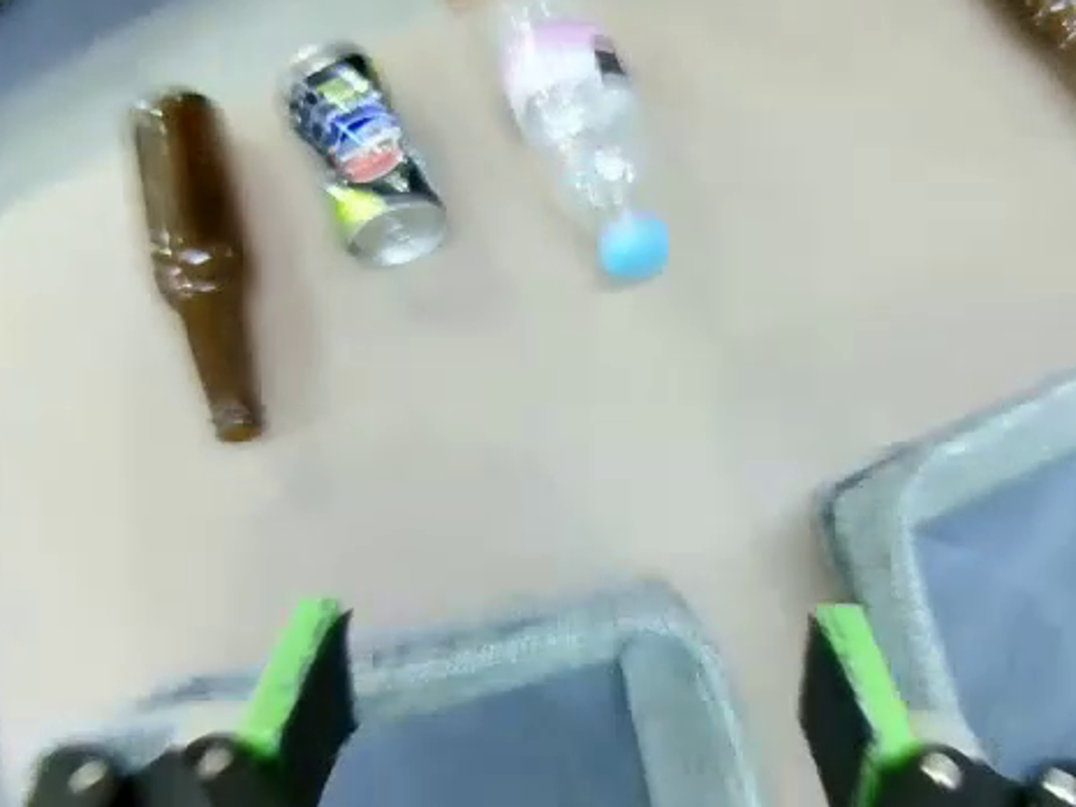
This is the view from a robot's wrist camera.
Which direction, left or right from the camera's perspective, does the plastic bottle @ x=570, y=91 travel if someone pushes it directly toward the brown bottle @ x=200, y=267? left
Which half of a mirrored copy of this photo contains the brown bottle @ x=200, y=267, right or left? right
